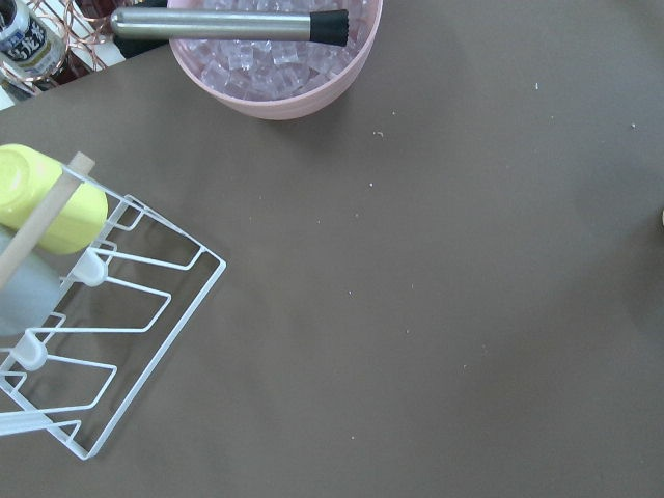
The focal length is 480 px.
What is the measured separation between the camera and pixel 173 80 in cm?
53.5

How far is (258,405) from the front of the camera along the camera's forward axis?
45.7 centimetres

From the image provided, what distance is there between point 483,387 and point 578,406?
0.082m

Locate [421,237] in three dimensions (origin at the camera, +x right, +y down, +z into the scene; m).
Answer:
(0.087, -0.014, 0.472)

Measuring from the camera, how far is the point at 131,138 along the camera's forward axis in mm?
527

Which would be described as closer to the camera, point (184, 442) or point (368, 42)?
point (368, 42)

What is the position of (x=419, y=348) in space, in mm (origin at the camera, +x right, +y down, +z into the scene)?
(81, 90, 451)

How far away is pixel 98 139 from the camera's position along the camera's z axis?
0.531 m

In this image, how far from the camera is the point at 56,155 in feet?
1.751

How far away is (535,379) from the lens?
0.435 meters

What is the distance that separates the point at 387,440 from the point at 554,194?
282 millimetres

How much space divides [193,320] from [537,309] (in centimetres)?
33.0

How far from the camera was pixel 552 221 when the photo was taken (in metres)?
0.461

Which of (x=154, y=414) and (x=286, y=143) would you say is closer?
(x=154, y=414)

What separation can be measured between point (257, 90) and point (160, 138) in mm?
134

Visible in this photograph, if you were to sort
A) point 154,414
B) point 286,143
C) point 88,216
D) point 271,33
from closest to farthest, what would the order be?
point 88,216 → point 271,33 → point 154,414 → point 286,143

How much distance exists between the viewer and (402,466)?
0.433 m

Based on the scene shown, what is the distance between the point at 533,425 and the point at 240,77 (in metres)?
0.420

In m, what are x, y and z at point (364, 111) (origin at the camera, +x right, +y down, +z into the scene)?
(0.034, -0.147, 0.504)

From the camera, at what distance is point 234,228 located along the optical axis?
1.621 ft

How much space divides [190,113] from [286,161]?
0.123 metres

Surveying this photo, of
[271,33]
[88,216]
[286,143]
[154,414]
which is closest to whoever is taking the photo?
[88,216]
